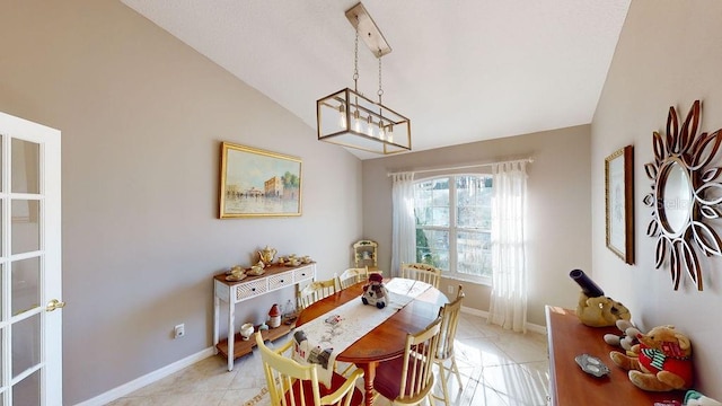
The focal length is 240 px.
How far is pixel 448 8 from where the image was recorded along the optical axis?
159 centimetres

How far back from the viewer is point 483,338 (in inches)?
106

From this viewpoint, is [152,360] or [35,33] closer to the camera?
[35,33]

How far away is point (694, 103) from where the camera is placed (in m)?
0.82

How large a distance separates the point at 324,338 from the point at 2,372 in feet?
5.20

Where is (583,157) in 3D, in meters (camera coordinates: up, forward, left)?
(0.49, 2.58, -2.40)

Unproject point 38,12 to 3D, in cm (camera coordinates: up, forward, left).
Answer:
(126, 158, 213)

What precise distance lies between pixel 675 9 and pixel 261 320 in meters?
3.74

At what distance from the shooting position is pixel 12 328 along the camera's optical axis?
1258 mm

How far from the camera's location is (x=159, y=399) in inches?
73.9

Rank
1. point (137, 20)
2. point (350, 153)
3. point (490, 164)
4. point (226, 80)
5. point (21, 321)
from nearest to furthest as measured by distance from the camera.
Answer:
point (21, 321)
point (137, 20)
point (226, 80)
point (490, 164)
point (350, 153)

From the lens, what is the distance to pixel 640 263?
132 centimetres

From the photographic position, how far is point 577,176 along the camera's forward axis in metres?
2.62

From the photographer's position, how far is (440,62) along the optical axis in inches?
79.4

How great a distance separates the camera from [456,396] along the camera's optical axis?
1.91 meters

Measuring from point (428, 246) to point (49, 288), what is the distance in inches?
144

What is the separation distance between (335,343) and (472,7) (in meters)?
2.29

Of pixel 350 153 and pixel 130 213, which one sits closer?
pixel 130 213

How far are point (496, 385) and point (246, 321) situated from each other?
2519 mm

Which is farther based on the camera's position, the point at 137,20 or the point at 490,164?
the point at 490,164

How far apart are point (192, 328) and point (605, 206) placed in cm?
387

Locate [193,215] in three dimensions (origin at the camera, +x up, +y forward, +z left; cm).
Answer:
(-13, 231, 162)

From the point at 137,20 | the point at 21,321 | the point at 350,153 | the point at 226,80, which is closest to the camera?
the point at 21,321
